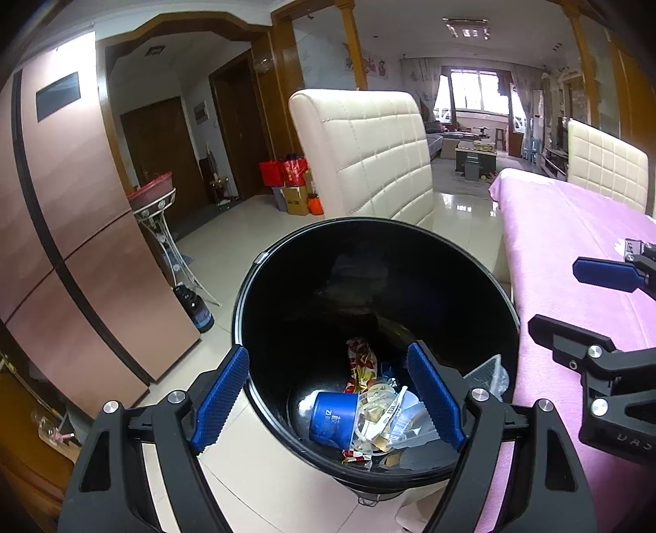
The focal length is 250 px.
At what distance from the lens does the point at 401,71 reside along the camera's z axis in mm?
3709

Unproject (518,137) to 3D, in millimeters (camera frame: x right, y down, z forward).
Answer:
(3718, -2764, 3294)

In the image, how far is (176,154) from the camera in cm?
285.6

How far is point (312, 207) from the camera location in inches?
90.22

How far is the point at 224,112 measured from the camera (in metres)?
2.537

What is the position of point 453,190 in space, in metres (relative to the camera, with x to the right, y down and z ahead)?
(1.383, -0.988, 2.427)

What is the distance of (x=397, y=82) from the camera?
3691 mm

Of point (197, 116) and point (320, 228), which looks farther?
point (197, 116)

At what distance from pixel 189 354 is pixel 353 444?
3.991 ft

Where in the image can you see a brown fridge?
(62, 213)

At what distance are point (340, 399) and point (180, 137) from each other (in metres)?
4.036

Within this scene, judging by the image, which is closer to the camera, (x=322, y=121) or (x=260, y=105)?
(x=322, y=121)

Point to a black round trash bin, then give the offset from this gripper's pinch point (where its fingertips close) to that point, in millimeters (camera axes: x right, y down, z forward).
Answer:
(283, 287), offset (-38, -28, 82)

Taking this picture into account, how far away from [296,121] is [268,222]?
225.2 centimetres

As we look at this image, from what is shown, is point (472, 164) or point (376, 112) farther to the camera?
point (472, 164)

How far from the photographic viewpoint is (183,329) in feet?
3.637

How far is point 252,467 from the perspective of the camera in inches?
27.66

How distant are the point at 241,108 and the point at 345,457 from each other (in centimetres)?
354.0

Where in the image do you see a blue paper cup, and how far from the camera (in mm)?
(332, 416), 262 mm

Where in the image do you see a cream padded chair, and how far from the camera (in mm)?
(369, 156), 342 mm

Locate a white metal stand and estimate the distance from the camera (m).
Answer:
(164, 230), 1.234 m

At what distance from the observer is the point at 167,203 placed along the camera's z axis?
1122 millimetres
